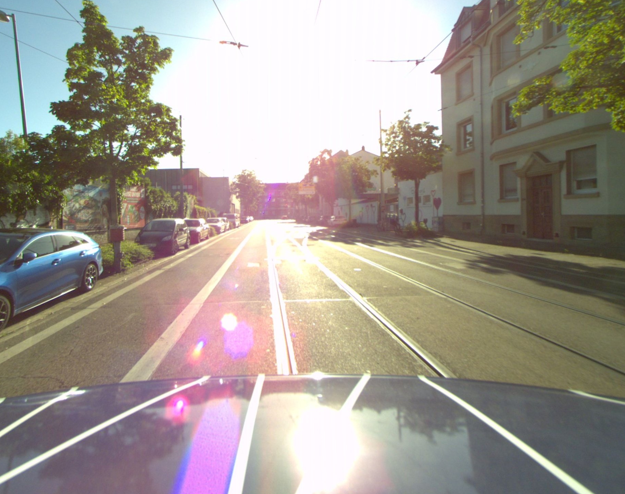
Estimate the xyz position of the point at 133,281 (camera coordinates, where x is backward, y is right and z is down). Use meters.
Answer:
(-8.10, -5.03, 0.98)

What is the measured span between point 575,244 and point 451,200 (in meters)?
8.70

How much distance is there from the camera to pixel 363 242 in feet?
62.5

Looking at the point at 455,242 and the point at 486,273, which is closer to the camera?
the point at 486,273

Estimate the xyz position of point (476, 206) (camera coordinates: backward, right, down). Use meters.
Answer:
(-19.62, 9.14, -2.43)

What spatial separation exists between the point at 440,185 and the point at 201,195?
2458 inches

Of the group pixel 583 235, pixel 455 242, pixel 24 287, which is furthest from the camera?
pixel 455 242

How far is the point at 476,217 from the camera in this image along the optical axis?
19.8 meters

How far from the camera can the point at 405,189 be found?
2835 cm

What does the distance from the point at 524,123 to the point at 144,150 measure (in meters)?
16.0

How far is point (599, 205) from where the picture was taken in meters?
12.8

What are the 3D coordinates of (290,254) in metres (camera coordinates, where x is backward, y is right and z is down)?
(-13.50, -1.07, 0.28)

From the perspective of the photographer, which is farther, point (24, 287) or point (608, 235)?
point (608, 235)

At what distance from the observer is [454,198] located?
21793mm

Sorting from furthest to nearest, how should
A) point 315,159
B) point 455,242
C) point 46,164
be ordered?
point 315,159 → point 455,242 → point 46,164

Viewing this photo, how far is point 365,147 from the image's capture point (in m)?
58.1

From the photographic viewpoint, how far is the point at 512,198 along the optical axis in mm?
16998

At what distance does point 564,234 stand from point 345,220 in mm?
26653

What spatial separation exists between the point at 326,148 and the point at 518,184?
30.1m

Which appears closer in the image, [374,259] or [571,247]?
[374,259]

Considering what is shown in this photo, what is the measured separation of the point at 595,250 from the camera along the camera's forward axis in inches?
516

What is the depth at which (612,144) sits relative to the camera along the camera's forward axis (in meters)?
12.2

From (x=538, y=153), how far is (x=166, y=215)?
2205cm
